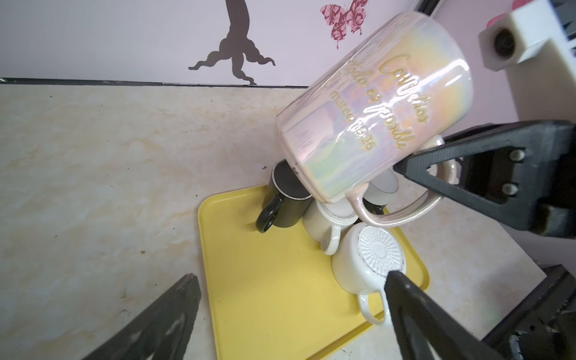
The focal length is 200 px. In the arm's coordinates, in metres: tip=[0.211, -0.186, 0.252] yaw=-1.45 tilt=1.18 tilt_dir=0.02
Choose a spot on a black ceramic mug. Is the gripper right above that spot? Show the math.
Black ceramic mug: at (287, 199)
Where the gripper would land: (249, 332)
Offset right in the image ≈ 0.032 m
Offset up in the image ≈ 0.144 m
Image right, in the arm's axes = (cos(yaw), sin(yaw)) = (cos(-1.45), sin(-1.45)) = (0.121, -0.993)
Image up, in the arm's axes = (-sin(yaw), cos(yaw)) = (0.993, 0.121)
Move = offset right × image right + offset up × image up = 0.032 × (0.121, -0.993) + 0.144 × (0.993, 0.121) = (0.147, -0.014) m
New position = tip + move = (0.211, -0.186) + (0.147, -0.014) = (0.358, -0.200) m
Distance to move = √(0.147² + (-0.014)²) = 0.148 m
Lined up (within 0.02 m)? 0.148 ≥ 0.02, so no
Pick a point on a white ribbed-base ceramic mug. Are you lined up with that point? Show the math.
White ribbed-base ceramic mug: at (374, 259)
Where the gripper would land: (249, 332)
Offset right in the image ≈ 0.160 m
Offset up in the image ≈ 0.074 m
Image right, in the arm's axes = (cos(yaw), sin(yaw)) = (cos(-1.45), sin(-1.45)) = (0.121, -0.993)
Image up, in the arm's axes = (-sin(yaw), cos(yaw)) = (0.993, 0.121)
Move = offset right × image right + offset up × image up = 0.160 × (0.121, -0.993) + 0.074 × (0.993, 0.121) = (0.093, -0.150) m
New position = tip + move = (0.211, -0.186) + (0.093, -0.150) = (0.304, -0.336) m
Distance to move = √(0.093² + (-0.150)²) = 0.176 m
Lined up (within 0.02 m)? 0.176 ≥ 0.02, so no
